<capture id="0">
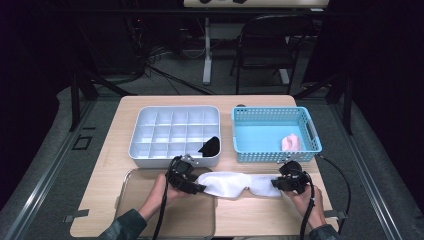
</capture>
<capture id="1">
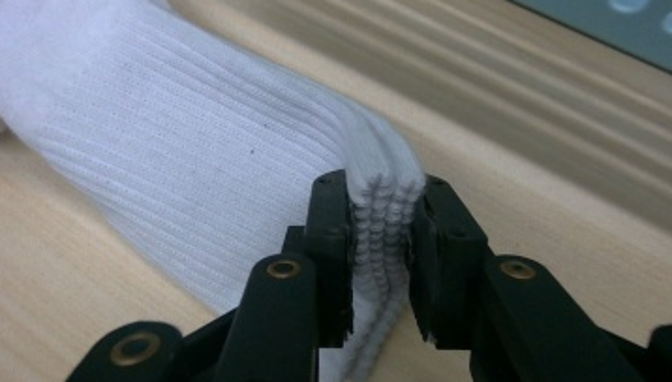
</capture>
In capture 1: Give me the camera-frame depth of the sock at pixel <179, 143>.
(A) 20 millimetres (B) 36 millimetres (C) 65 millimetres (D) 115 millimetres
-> D
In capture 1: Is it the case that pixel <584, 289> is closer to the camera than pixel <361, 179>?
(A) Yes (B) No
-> B
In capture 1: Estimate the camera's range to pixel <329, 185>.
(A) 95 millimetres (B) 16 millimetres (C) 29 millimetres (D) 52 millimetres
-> A
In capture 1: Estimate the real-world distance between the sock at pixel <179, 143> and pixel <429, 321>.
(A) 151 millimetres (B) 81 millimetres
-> B
